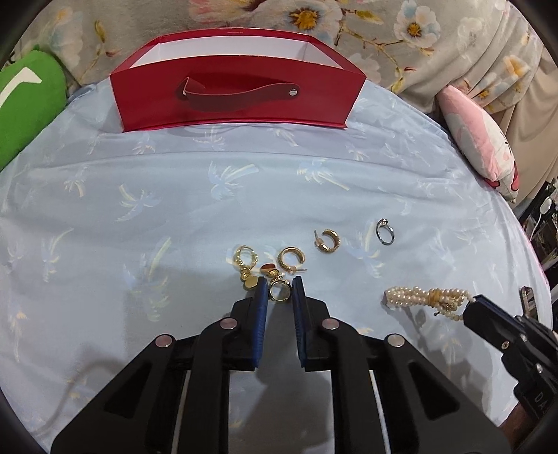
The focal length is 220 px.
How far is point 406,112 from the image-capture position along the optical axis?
441mm

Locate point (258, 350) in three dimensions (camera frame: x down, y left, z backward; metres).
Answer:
(0.046, 0.007, -0.069)

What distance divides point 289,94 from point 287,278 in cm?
22.0

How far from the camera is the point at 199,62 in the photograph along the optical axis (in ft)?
0.555

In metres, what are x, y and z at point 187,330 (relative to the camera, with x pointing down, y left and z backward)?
(0.059, 0.052, -0.103)

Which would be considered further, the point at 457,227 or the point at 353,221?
the point at 457,227

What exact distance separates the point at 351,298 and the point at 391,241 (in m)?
0.074

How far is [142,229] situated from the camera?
13.6 cm

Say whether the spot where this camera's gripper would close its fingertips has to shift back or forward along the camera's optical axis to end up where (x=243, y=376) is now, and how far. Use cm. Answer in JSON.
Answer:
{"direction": "back", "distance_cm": 3.6}

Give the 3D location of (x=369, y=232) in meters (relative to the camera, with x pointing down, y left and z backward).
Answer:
(0.005, -0.078, -0.175)

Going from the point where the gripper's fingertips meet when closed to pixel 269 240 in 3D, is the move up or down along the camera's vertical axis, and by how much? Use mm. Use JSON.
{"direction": "up", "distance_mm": 25}

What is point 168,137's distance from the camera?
210mm

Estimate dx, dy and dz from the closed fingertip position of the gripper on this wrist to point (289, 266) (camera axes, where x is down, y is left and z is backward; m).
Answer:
(-0.008, -0.007, -0.010)

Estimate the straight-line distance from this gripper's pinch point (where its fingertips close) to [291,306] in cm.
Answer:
1.7

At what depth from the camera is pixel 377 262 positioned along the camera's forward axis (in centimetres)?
15.7

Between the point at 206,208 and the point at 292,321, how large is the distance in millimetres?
103

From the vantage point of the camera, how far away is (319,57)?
319 mm

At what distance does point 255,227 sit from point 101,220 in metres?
0.131

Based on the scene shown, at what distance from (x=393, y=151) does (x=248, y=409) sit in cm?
36.7

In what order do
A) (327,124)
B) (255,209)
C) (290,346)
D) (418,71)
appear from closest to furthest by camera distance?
(290,346), (255,209), (327,124), (418,71)

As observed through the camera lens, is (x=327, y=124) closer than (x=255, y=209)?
No

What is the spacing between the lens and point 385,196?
210mm

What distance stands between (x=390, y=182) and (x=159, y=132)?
28.8 centimetres

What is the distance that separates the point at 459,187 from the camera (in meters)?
0.300

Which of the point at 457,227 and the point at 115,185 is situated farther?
the point at 457,227

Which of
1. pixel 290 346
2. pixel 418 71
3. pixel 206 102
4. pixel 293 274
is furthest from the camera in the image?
pixel 418 71

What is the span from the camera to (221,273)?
12.9cm
